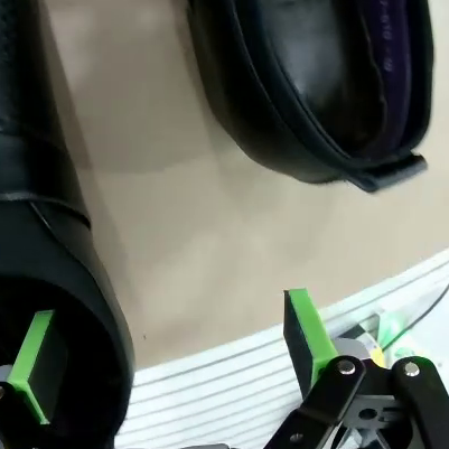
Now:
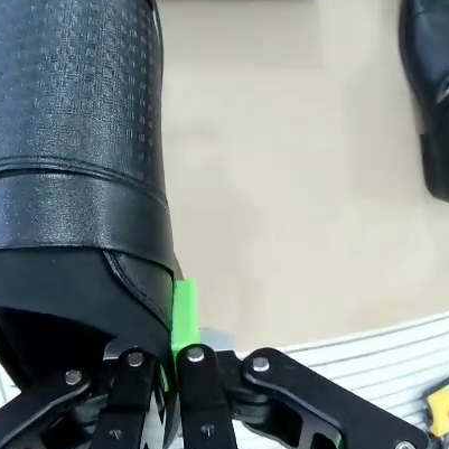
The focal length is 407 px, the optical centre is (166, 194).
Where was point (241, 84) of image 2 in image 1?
out of view
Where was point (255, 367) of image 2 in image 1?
on the gripper
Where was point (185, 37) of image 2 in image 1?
out of view
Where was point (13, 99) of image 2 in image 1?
moved
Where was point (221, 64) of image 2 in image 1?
out of view
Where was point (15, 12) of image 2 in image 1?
moved
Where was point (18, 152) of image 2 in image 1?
moved
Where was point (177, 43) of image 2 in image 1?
out of view
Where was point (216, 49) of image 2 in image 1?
out of view
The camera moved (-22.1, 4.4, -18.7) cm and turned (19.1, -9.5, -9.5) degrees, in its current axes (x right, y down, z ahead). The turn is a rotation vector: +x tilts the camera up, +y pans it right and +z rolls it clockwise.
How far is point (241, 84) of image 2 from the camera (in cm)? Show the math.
Match in image 1: out of view, so can't triangulate
Depth ≈ 37.2 cm
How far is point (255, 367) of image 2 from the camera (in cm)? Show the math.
Match in image 1: it moves with the camera, so can't triangulate
Depth ≈ 9.7 cm
